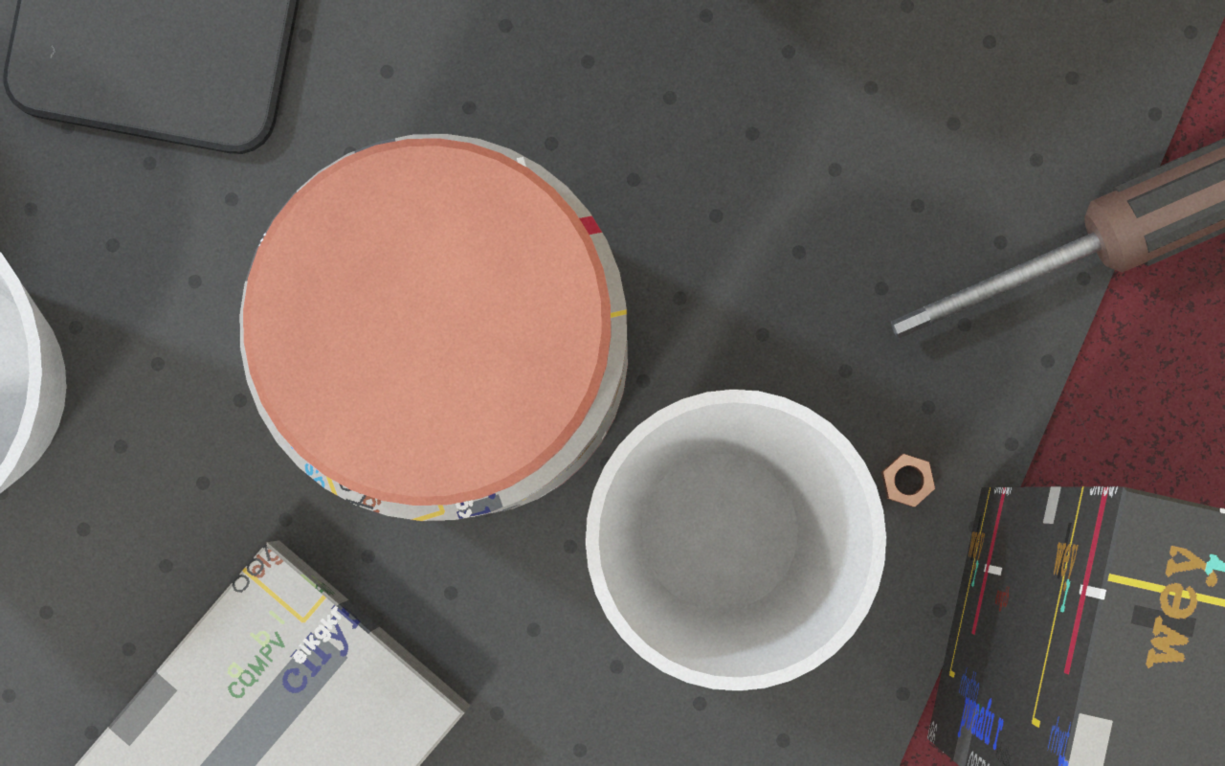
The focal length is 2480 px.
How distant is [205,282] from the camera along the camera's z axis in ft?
2.271

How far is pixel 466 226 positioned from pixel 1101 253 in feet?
0.699

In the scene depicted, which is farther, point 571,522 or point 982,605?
point 571,522

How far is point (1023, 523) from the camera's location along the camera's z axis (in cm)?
60.1

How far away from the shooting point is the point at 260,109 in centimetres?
68.6

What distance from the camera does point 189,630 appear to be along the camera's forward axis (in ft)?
2.258

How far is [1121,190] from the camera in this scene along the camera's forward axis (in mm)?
676

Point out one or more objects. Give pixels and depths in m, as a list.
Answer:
- cup (735,540): 0.684 m
- jar (435,328): 0.547 m

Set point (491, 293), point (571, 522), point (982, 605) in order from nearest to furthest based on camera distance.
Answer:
point (491, 293) → point (982, 605) → point (571, 522)

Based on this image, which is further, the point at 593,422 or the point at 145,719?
the point at 145,719

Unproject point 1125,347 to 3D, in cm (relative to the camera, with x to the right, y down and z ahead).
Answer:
(14.3, -1.0, 69.1)

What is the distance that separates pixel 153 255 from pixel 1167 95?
0.287 metres

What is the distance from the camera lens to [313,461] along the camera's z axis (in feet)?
1.795

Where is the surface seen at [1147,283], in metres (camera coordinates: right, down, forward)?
(0.149, -0.028, 0.692)

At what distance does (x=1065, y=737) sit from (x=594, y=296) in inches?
5.55

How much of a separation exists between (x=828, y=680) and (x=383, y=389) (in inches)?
7.69

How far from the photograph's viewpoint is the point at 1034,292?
69.0cm

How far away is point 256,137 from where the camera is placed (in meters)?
0.686
